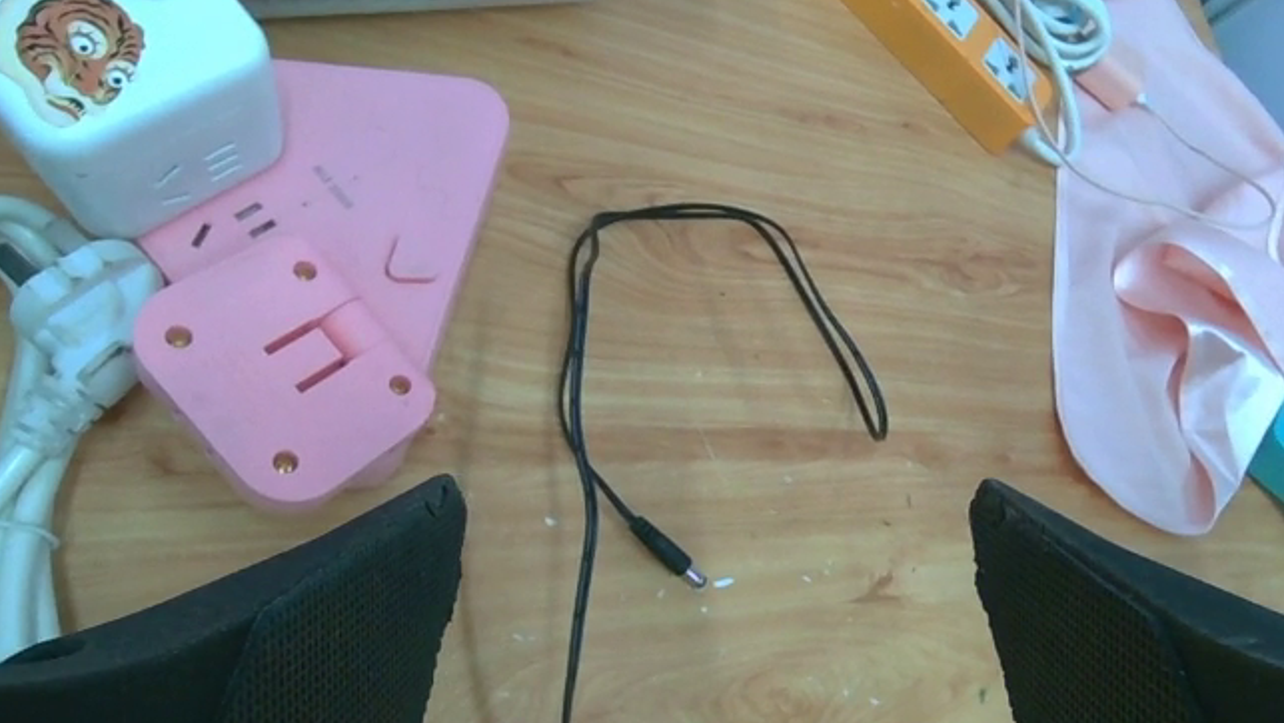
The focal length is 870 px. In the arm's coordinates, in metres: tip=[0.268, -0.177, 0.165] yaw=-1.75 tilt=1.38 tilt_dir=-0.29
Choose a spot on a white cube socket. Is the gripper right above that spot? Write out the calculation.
White cube socket: at (68, 2)
Where the gripper would land: (468, 641)
Gap right in the image: about -0.131 m
Gap up in the image: about 0.105 m
Image right, in the arm's axes = (cos(yaw), sin(yaw)) = (cos(-1.75), sin(-1.75)) = (-0.178, -0.984)
Image up, in the arm's axes = (-sin(yaw), cos(yaw)) = (0.984, -0.178)
Move = gap right * image right + gap up * image up = -0.131 * (-0.178, -0.984) + 0.105 * (0.984, -0.178) = (0.127, 0.110) m
Goal = tip + move = (0.268, -0.177) + (0.127, 0.110) = (0.395, -0.067) m
Distance to move = sqrt(0.127^2 + 0.110^2) = 0.168 m
Lined up (within 0.02 m)? 0.168 >= 0.02, so no
